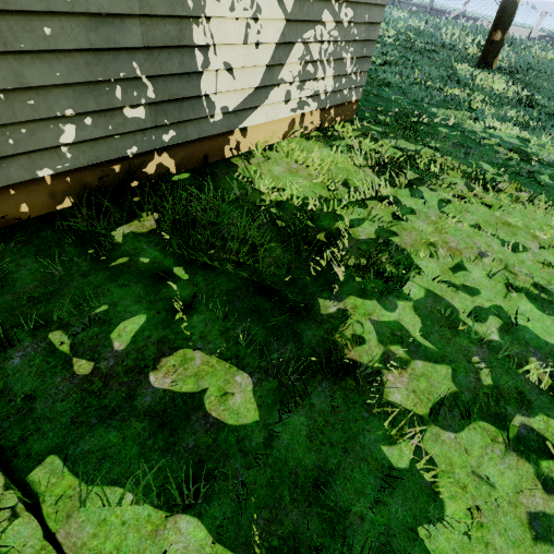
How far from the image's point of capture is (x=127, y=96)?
3.73 m

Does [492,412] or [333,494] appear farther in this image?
[492,412]

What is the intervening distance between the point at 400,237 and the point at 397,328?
62.6 inches

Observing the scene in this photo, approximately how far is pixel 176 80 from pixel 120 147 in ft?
3.23

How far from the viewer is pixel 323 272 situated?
354cm

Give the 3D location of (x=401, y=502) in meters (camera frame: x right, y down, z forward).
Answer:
(0.76, 1.37, 2.01)

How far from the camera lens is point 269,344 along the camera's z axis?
2787 millimetres

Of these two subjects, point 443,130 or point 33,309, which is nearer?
point 33,309

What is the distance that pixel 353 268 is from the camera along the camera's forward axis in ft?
12.0

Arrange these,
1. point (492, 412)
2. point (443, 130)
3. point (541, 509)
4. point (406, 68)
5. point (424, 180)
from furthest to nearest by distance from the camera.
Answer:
point (406, 68)
point (443, 130)
point (424, 180)
point (492, 412)
point (541, 509)

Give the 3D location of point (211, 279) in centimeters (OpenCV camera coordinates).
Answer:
(-61, 4, 326)

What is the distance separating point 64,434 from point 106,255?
1724mm

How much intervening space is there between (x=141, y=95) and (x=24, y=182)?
1.46 metres

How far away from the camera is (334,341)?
2.90 meters

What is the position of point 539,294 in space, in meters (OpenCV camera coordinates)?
(2.90, 0.21, 3.79)

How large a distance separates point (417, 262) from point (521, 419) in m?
1.89

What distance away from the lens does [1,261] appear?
121 inches

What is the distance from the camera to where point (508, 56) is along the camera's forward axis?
18318mm

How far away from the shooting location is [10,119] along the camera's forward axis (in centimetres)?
306

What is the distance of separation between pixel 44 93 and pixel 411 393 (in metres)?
3.96

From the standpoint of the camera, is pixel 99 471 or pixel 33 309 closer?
pixel 99 471

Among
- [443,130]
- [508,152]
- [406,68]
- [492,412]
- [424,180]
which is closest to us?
[492,412]

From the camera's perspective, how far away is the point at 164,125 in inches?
166
